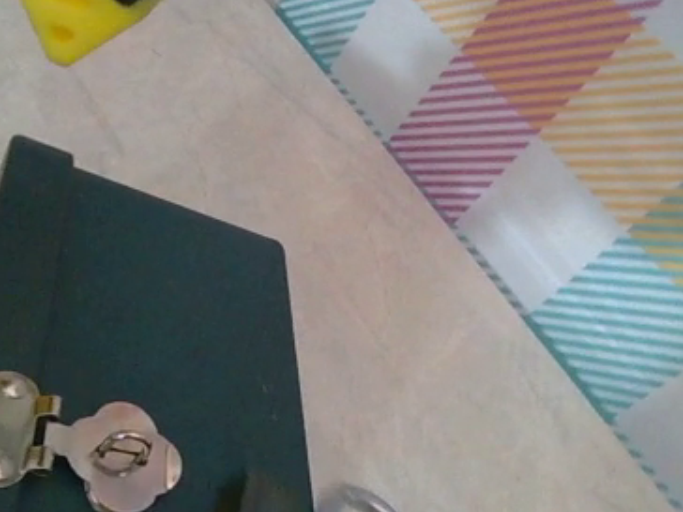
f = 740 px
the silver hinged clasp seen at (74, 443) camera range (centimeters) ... 12.3
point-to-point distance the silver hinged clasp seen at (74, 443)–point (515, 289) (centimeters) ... 44.1
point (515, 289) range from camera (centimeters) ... 53.1
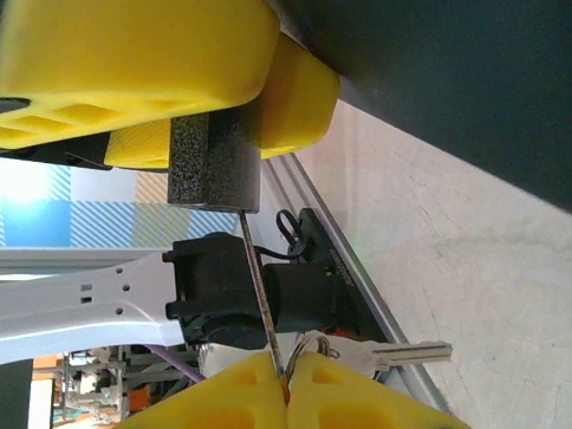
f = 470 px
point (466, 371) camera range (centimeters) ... 28.4
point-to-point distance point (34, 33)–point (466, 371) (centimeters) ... 29.1
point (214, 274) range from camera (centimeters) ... 36.3
